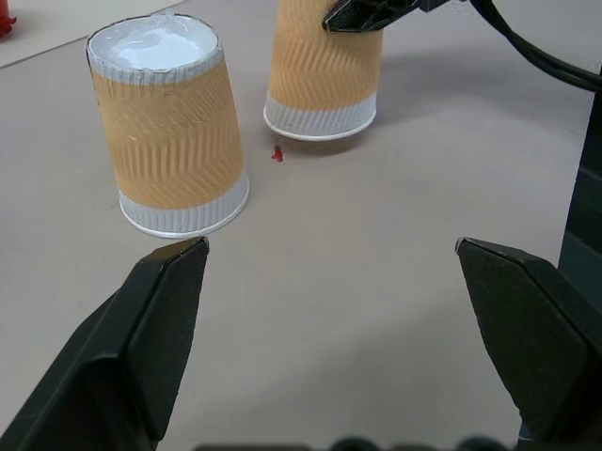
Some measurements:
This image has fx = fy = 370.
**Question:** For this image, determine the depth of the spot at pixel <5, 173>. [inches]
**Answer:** About 8.7 in

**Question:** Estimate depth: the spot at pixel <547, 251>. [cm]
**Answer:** About 21.8 cm

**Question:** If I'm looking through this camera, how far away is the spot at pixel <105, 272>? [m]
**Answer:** About 0.188 m

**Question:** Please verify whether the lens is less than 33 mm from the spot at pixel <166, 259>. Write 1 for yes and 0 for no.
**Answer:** 0

